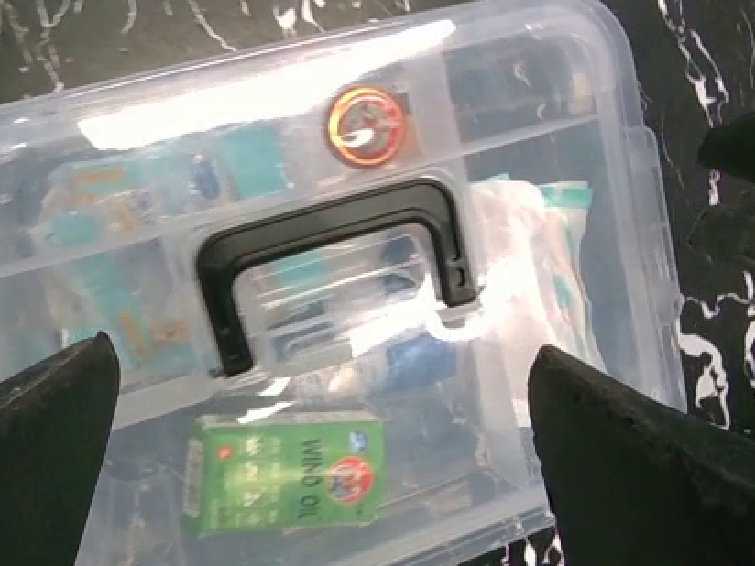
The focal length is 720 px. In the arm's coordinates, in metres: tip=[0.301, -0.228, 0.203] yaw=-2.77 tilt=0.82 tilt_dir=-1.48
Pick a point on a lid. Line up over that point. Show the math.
Lid: pixel (330, 237)
Where the gripper would land: (266, 318)
Error right in the image ≈ 0.018 m
Error up in the image ≈ 0.023 m
Image right, in the arm's axes = (cos(yaw), sin(yaw)) = (cos(-2.77), sin(-2.77)) = (-0.932, -0.363)
Image up, in the arm's axes = (-sin(yaw), cos(yaw)) = (0.363, -0.932)
Move = error right · image right + error up · image up = 0.018 · (-0.932, -0.363) + 0.023 · (0.363, -0.932) = (-0.008, -0.028) m
New position = tip + move = (0.301, -0.228) + (-0.008, -0.028) = (0.293, -0.256) m
Distance to move = √((-0.008)² + (-0.028)²) = 0.029 m
Lined up before the move (within 0.02 m)? 0.029 ≥ 0.02, so no
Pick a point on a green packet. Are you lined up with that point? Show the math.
Green packet: pixel (297, 469)
Where the gripper would land: (266, 318)
Error right in the image ≈ 0.011 m
Error up in the image ≈ -0.047 m
Image right, in the arm's axes = (cos(yaw), sin(yaw)) = (cos(-2.77), sin(-2.77)) = (-0.932, -0.363)
Image up, in the arm's axes = (-sin(yaw), cos(yaw)) = (0.363, -0.932)
Move = error right · image right + error up · image up = 0.011 · (-0.932, -0.363) + (-0.047) · (0.363, -0.932) = (-0.027, 0.040) m
New position = tip + move = (0.301, -0.228) + (-0.027, 0.040) = (0.274, -0.188) m
Distance to move = √((-0.027)² + 0.040²) = 0.048 m
Lined up (within 0.02 m)? 0.048 ≥ 0.02, so no
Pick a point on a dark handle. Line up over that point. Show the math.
Dark handle: pixel (420, 200)
Where the gripper would land: (266, 318)
Error right in the image ≈ 0.044 m
Error up in the image ≈ 0.033 m
Image right, in the arm's axes = (cos(yaw), sin(yaw)) = (cos(-2.77), sin(-2.77)) = (-0.932, -0.363)
Image up, in the arm's axes = (-sin(yaw), cos(yaw)) = (0.363, -0.932)
Move = error right · image right + error up · image up = 0.044 · (-0.932, -0.363) + 0.033 · (0.363, -0.932) = (-0.029, -0.047) m
New position = tip + move = (0.301, -0.228) + (-0.029, -0.047) = (0.272, -0.275) m
Distance to move = √((-0.029)² + (-0.047)²) = 0.055 m
Lined up before the move (within 0.02 m)? 0.055 ≥ 0.02, so no
